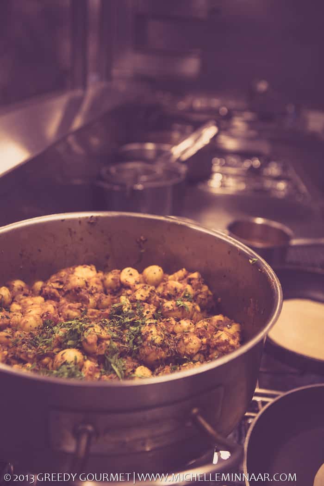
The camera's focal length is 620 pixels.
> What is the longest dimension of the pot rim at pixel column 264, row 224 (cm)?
12.0 centimetres end to end.
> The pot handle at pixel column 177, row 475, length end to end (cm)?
Looks like 15.5 centimetres.
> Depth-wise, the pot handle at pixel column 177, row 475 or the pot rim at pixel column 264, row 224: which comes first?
The pot handle, I think.
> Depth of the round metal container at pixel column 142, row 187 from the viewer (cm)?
Estimated at 99.3 centimetres.
